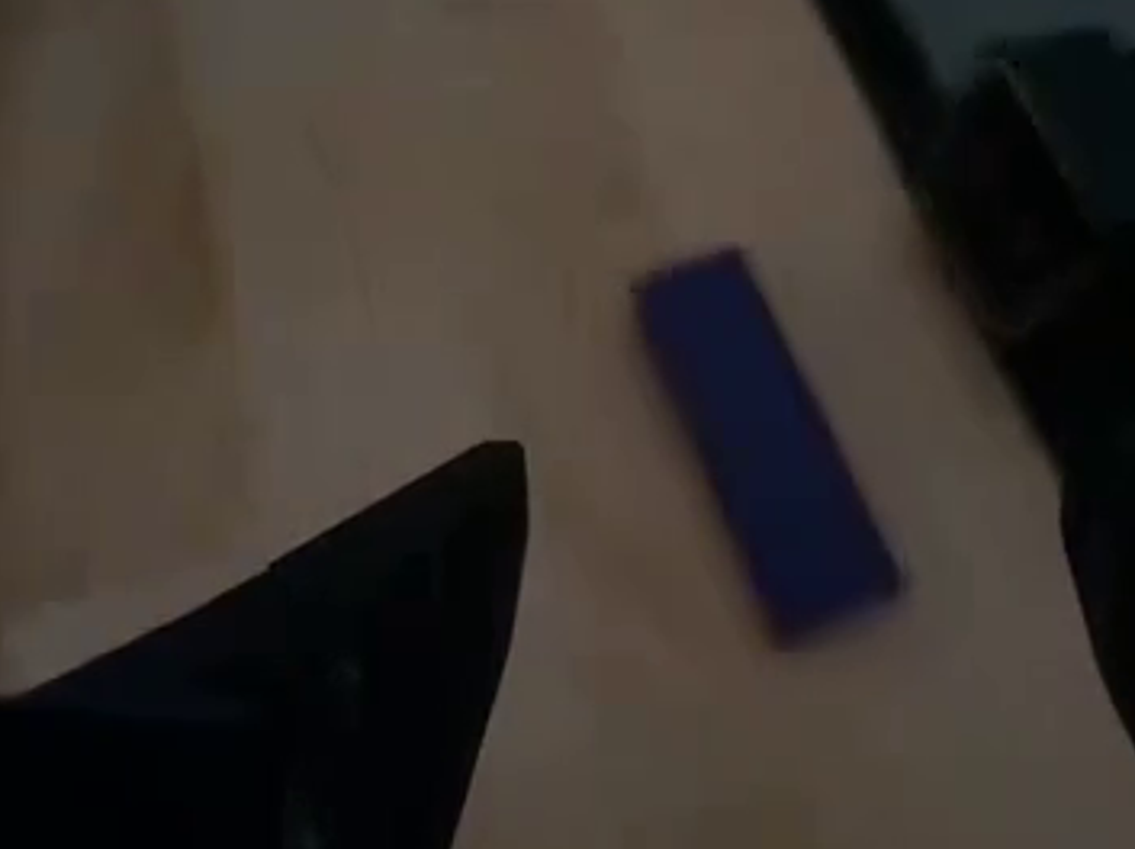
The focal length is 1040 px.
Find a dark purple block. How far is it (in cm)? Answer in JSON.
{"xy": [821, 574], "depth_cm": 18.4}
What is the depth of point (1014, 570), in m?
0.198
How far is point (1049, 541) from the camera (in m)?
0.201
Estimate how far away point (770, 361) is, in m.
0.201
